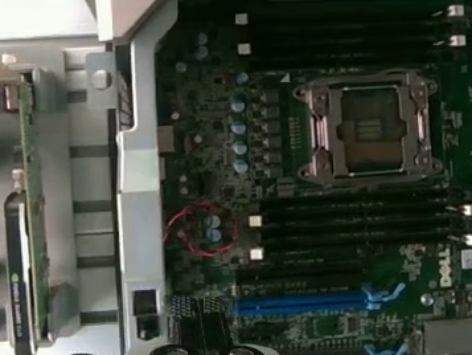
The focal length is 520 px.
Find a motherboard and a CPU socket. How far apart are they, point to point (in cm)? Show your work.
Motherboard: pixel (340, 138), depth ≈ 36.0 cm
CPU socket: pixel (370, 121), depth ≈ 36.0 cm
Offset across the image ≈ 2.5 cm
Depth offset = 36.0 − 36.0 = 0.0 cm
Total distance = √(offset across the image² + depth offset²) = √(2.5² + 0.0²) = 2.5 cm
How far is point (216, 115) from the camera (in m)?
0.360
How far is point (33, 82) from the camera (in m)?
0.334
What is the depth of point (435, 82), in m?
0.364
